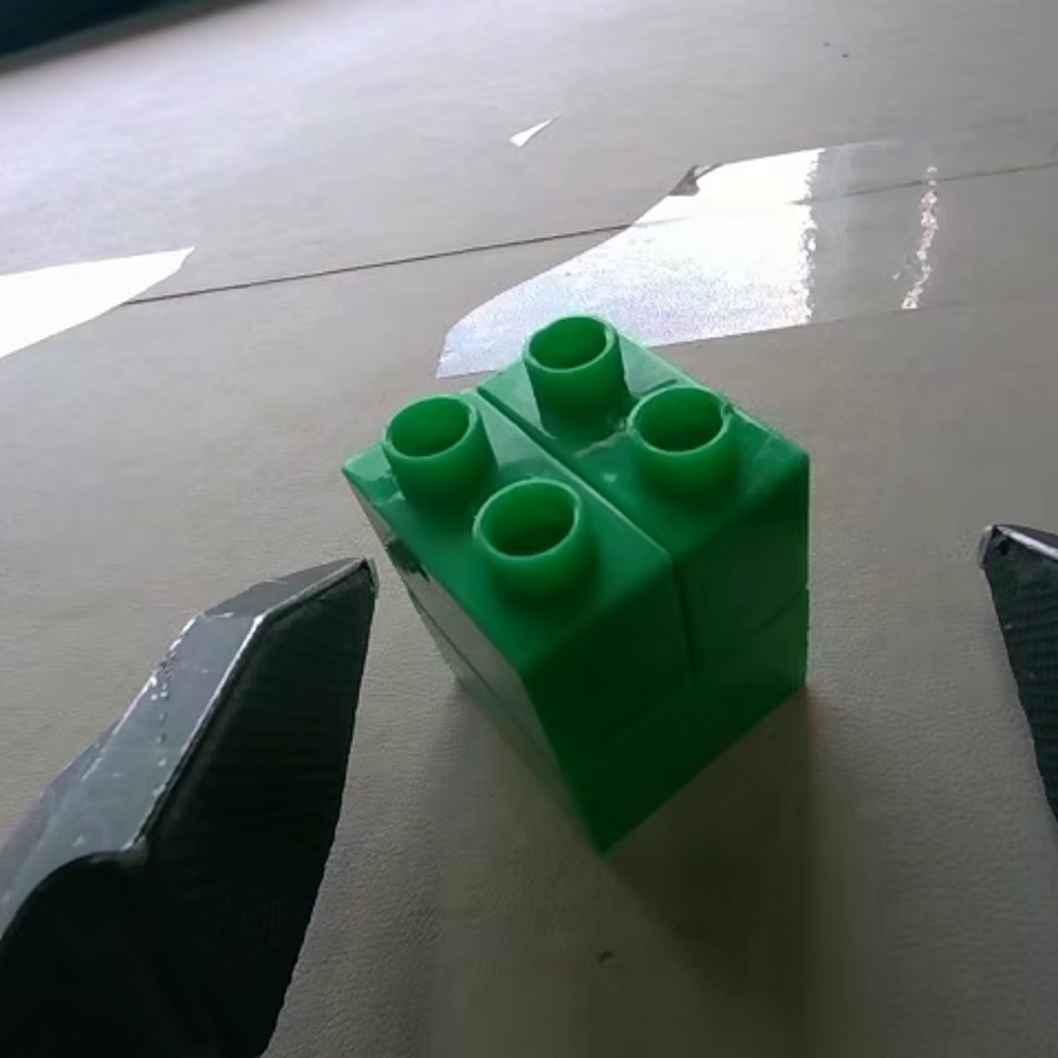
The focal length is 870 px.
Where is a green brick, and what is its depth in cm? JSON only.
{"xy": [719, 486], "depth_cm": 7.9}
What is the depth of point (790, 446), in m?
0.08
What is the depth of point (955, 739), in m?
0.10
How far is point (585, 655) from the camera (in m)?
0.07
